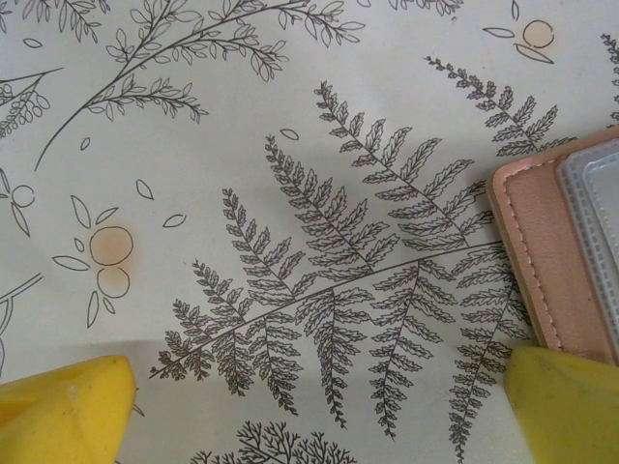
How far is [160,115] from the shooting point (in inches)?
4.08

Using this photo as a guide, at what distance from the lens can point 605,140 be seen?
0.289 ft

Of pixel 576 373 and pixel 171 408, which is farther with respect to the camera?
pixel 171 408

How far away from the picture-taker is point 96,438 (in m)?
0.080

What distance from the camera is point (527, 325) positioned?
94 millimetres

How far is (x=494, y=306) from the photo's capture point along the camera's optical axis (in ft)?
0.310

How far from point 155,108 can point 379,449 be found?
10.9 cm

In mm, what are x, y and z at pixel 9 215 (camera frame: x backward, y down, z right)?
(-107, -5, -87)

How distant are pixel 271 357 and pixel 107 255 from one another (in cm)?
5.3

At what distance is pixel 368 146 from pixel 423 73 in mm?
24

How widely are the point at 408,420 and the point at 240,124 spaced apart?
0.089 metres

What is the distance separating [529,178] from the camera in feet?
0.289

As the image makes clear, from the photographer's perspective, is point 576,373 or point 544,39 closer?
point 576,373

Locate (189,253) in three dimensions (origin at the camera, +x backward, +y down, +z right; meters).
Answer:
(-0.102, 0.006, -0.034)

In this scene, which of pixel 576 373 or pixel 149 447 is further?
pixel 149 447

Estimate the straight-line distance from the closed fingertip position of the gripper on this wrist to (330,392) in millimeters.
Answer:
9

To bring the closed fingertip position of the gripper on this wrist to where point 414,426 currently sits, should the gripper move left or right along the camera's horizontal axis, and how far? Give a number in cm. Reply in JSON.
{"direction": "right", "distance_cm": 2.4}

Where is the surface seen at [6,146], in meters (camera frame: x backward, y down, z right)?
(-0.108, -0.025, -0.088)

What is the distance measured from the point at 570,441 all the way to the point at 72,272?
0.125 m

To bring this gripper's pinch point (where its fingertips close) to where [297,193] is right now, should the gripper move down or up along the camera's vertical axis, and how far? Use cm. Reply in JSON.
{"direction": "up", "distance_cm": 4.5}

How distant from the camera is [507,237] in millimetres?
89

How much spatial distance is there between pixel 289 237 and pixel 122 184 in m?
0.049

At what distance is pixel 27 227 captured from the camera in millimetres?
106

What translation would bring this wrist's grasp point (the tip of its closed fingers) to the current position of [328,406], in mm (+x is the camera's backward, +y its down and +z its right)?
(-4, 11, 2)

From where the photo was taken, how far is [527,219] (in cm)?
8.8
